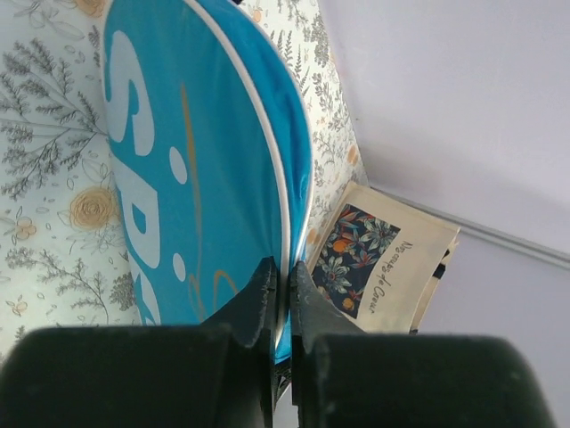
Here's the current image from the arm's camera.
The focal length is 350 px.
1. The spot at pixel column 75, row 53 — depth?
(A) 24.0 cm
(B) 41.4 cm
A
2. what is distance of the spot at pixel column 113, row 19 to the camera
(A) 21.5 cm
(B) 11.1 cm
A
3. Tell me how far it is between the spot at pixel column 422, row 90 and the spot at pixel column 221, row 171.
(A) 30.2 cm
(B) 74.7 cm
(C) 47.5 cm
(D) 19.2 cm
C
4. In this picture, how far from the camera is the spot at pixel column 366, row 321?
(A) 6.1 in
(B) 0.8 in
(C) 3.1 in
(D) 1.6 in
C
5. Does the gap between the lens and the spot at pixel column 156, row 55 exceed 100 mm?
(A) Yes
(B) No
A
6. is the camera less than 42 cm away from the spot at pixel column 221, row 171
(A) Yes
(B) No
A
